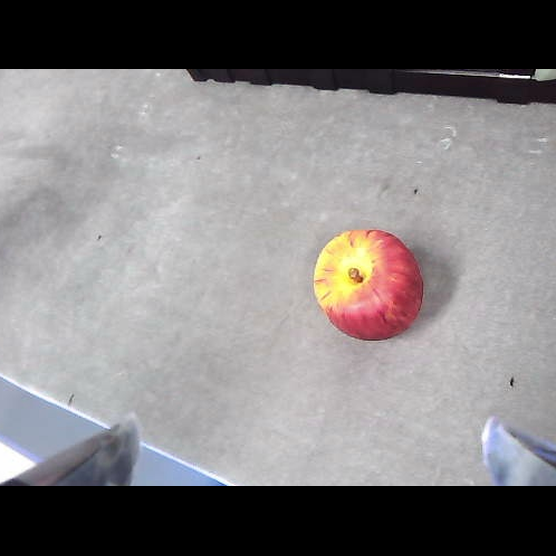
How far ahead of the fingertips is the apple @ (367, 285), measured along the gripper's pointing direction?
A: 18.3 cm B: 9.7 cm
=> A
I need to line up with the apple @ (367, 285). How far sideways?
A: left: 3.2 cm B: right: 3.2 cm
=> B
